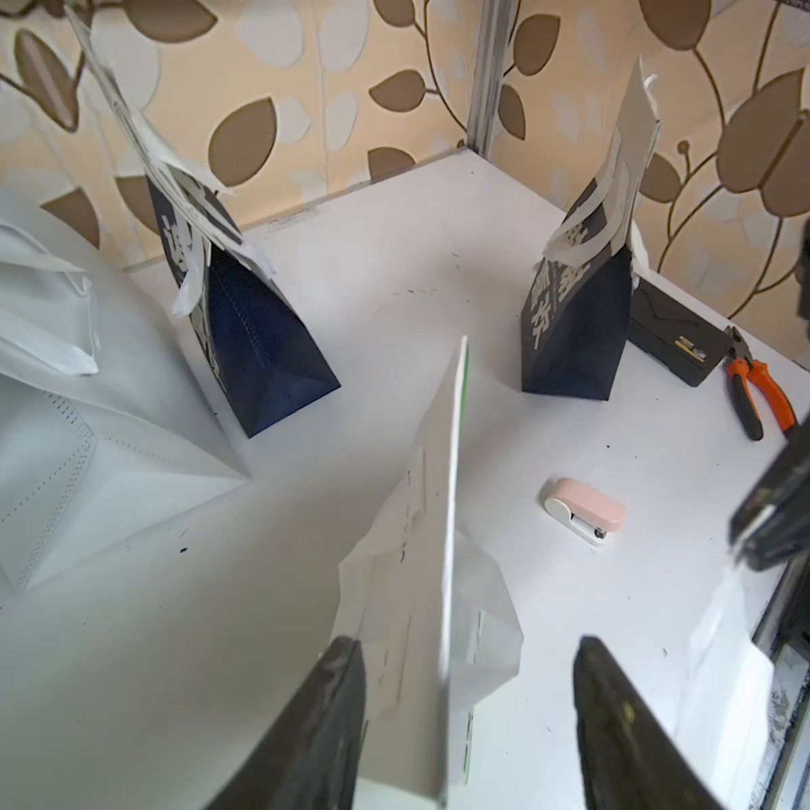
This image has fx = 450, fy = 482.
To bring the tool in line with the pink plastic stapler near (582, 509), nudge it right.
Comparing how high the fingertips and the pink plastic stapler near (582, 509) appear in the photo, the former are lower.
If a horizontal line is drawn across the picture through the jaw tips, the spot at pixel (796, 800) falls below it.
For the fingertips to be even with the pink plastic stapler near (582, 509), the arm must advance 25.2 centimeters.
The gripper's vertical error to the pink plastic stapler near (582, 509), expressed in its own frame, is 16.7 centimeters down.
